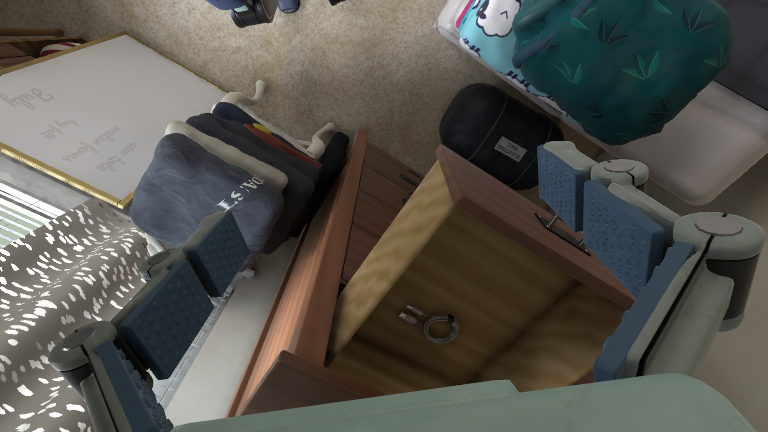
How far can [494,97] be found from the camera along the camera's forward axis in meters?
1.302

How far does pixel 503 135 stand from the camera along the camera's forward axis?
1324 millimetres

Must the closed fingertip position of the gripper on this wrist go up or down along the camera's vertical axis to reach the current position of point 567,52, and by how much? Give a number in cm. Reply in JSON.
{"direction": "up", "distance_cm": 30.8}

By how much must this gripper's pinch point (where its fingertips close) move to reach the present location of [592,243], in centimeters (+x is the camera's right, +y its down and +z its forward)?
(7.0, 1.5, -4.6)

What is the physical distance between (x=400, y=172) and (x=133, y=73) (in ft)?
3.357

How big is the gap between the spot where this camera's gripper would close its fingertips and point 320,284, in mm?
524

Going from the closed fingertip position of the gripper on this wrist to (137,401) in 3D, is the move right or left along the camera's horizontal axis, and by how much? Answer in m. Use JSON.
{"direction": "left", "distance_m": 0.053}

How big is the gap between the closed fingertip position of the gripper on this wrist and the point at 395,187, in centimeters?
112.3

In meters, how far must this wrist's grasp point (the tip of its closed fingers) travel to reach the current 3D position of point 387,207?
0.942

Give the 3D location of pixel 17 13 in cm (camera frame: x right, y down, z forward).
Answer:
(-141.4, -78.1, 143.7)

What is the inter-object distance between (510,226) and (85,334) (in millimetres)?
391

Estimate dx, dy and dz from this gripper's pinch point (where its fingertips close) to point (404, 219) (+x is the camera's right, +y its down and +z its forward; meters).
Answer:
(0.033, 0.011, 0.413)

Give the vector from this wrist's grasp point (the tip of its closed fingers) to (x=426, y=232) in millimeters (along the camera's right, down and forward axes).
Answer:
(55, 27, 304)

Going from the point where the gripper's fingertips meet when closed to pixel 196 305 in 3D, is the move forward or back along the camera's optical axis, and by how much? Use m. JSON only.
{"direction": "back", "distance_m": 0.033}

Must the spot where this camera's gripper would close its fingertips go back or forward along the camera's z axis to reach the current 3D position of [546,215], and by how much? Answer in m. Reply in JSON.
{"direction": "forward", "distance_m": 0.425}

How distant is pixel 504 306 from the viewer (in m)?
0.713

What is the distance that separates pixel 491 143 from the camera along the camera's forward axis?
1338 millimetres

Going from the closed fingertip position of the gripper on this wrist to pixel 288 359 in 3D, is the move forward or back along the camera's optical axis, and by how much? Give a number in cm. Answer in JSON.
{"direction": "forward", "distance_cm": 31.5}

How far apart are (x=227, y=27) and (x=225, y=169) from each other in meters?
0.885

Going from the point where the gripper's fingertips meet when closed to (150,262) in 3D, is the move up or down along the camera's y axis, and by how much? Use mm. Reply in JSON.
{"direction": "down", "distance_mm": 23}
